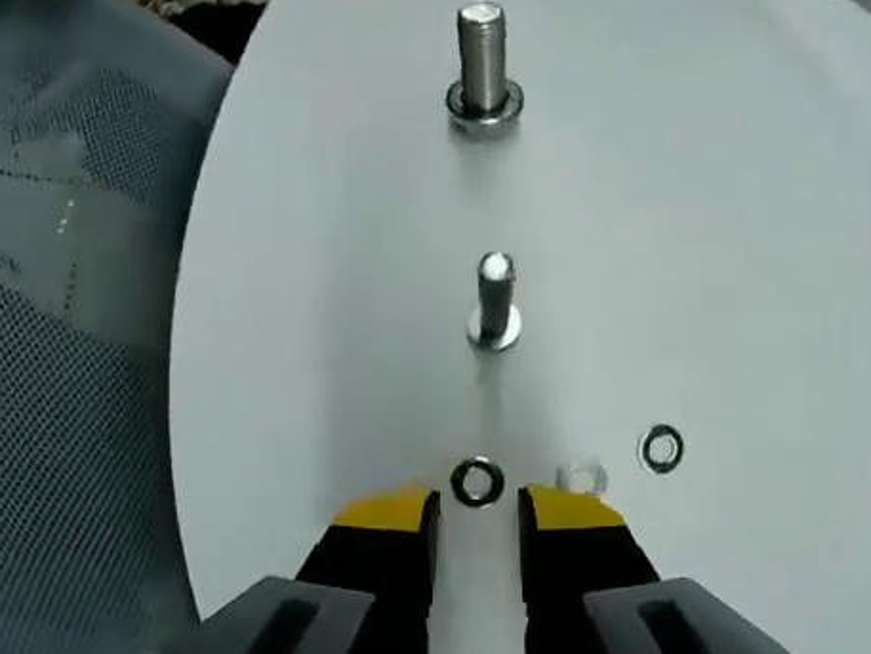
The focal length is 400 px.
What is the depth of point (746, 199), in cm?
17.0
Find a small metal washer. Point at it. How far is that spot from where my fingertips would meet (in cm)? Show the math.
Where the fingertips would meet: pixel (491, 478), depth ≈ 12.8 cm
Small metal washer: pixel (481, 464), depth ≈ 14.4 cm
Ahead = object depth − fingertip depth = 14.4 − 12.8 = 1.6 cm
Right of the fingertips ≈ -0.3 cm
Down from the fingertips ≈ 0.1 cm
Total distance = √(ahead² + right² + down²) = √(1.6² + (-0.3)² + 0.1²) = 1.6 cm
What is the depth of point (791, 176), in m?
0.173
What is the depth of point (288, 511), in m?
0.141
